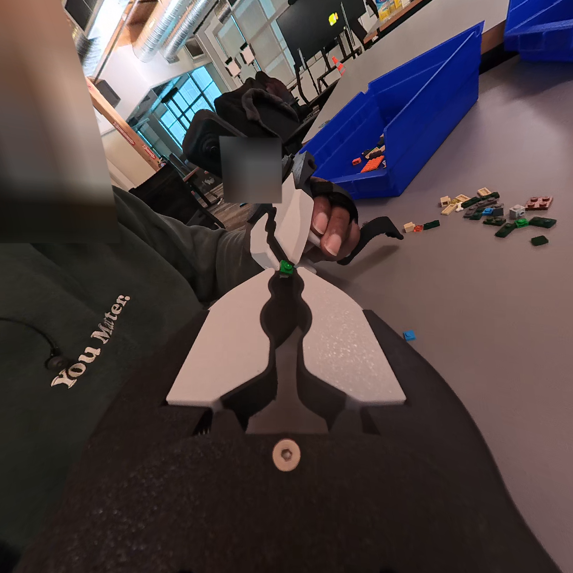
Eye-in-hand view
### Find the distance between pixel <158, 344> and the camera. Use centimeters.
28.9 centimeters

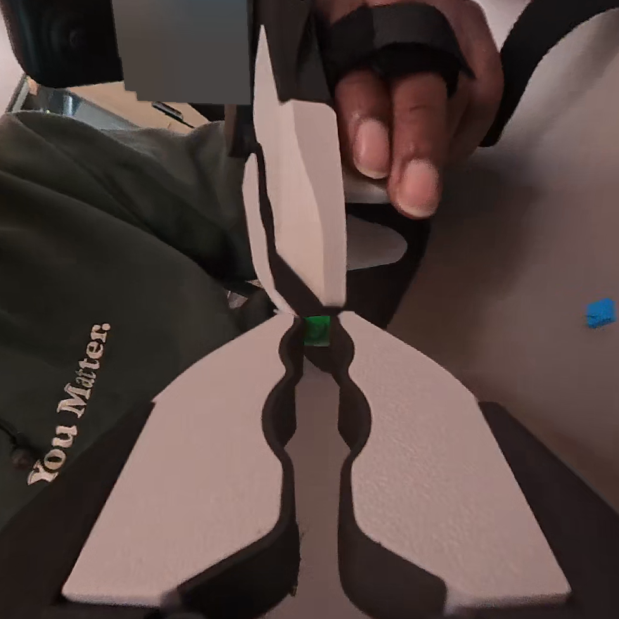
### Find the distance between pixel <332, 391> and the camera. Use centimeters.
32.4 centimeters

